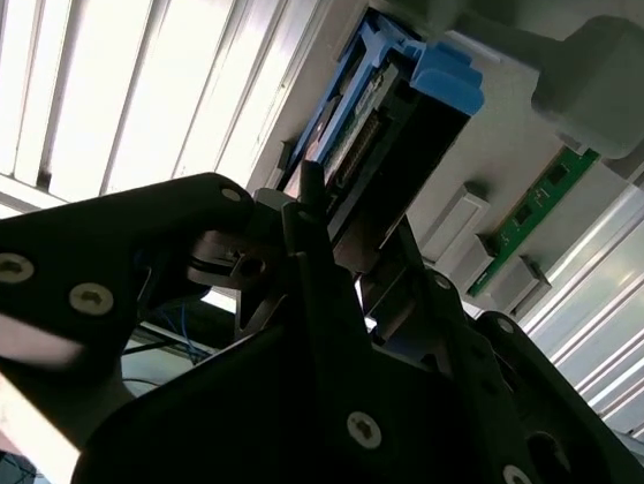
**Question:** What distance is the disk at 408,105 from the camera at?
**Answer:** 0.119 metres

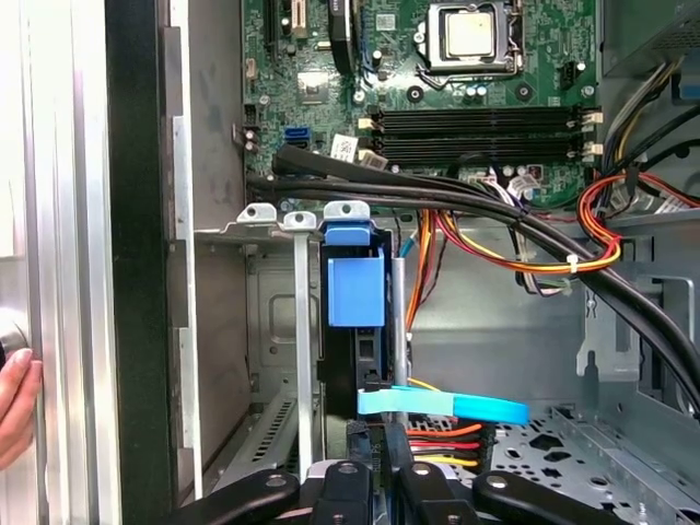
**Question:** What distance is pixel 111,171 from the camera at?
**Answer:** 0.148 metres

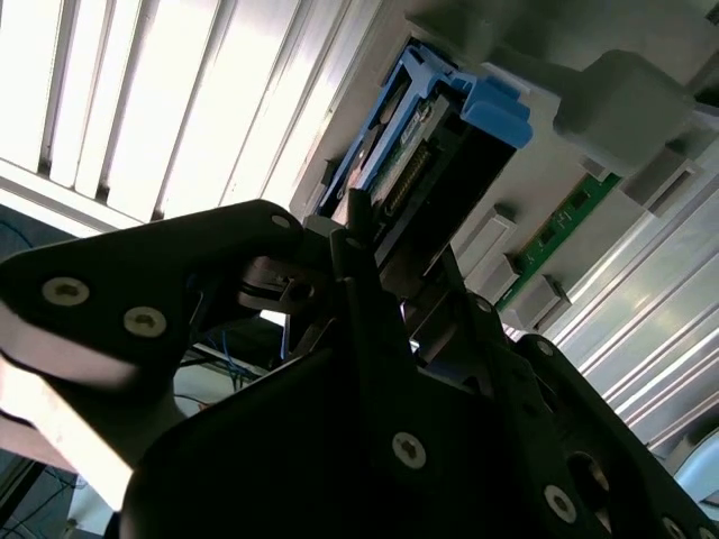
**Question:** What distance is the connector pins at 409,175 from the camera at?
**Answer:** 0.130 metres

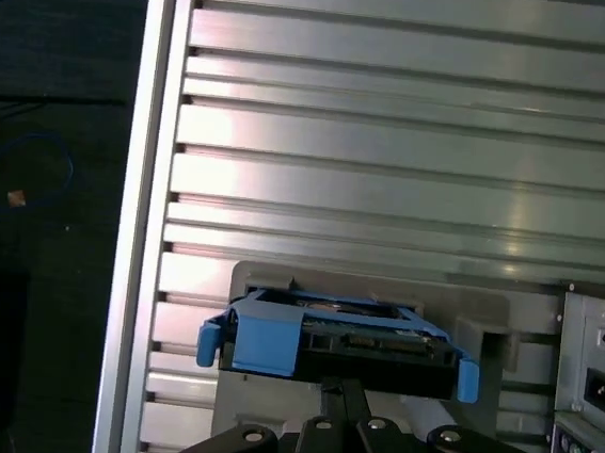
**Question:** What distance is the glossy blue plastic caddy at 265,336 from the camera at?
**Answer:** 0.175 metres

